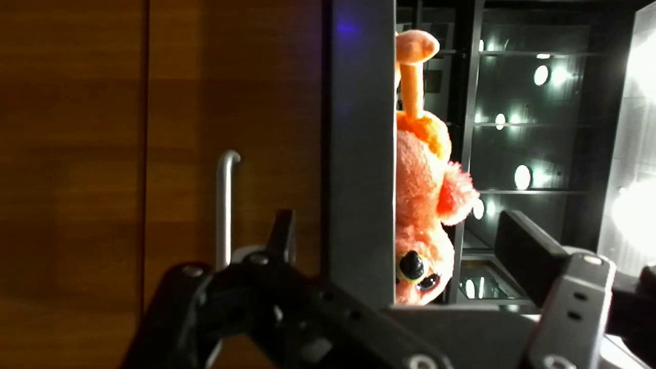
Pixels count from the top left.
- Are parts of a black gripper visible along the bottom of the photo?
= Yes, they are
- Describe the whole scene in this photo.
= The photo appears turned sideways, with brown wood-look panels and a metal bar handle on the left. A fuzzy pink and orange plush toy is partly hidden behind a dark vertical panel, next to a dark, shelf-like structure with bright reflected lights. Black gripper parts reach in along the bottom.
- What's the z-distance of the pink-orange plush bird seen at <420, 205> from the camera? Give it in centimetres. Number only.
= 31
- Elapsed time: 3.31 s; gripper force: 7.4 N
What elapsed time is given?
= The elapsed time given is 3.31 s.
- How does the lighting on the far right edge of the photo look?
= Very bright and overexposed
